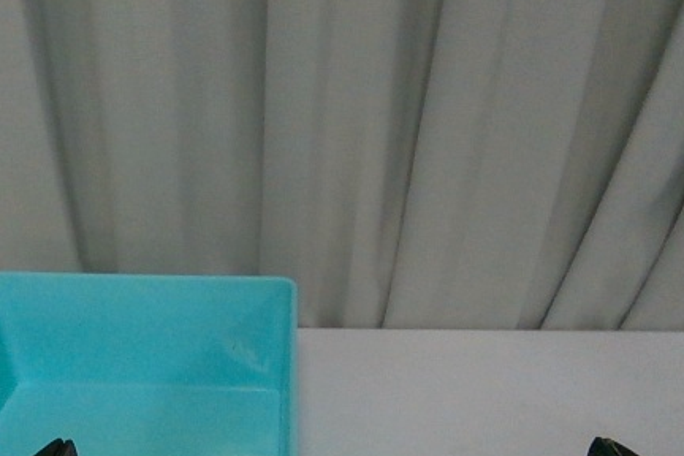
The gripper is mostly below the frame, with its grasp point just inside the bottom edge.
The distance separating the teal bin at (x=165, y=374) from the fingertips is 0.434 metres.
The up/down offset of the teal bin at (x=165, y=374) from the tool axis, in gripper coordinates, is 0.238 metres down.
